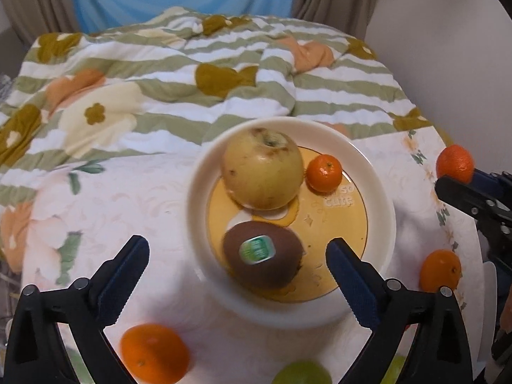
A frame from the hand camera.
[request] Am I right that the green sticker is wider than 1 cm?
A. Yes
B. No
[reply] A
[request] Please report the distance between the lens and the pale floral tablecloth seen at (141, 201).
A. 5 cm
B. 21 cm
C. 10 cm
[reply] B
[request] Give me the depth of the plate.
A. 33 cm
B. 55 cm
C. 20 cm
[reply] C
